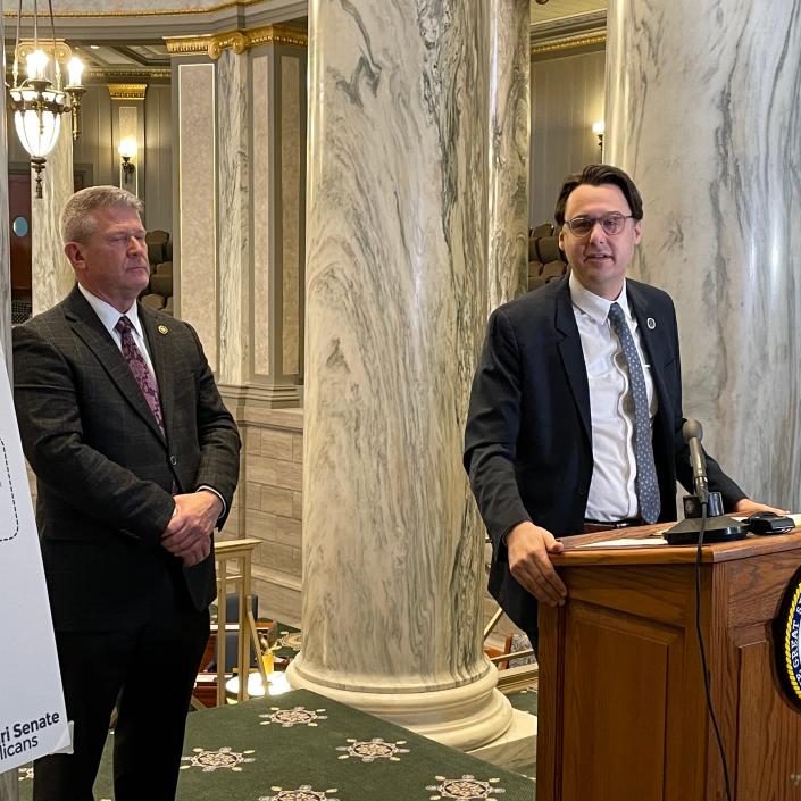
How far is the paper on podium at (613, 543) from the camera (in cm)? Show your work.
Opposite edges: (572, 546), (667, 540)
Physical span parallel to the image plane ≈ 18.4 cm
Span in pixels = √((667 - 572)² + (546 - 540)²) = 95 px
Focal length ≈ 1190 px
Distance from the camera = focal length × physical span / span in pixels = 1190 × 18.4 / 95 = 230.5 cm
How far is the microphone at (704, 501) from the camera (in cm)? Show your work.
Opposite edges: (694, 420), (673, 545)
Physical span parallel to the image plane ≈ 23.0 cm
Span in pixels = √((694 - 673)² + (545 - 420)²) = 127 px
Distance from the camera = focal length × physical span / span in pixels = 1190 × 23.0 / 127 = 215.5 cm
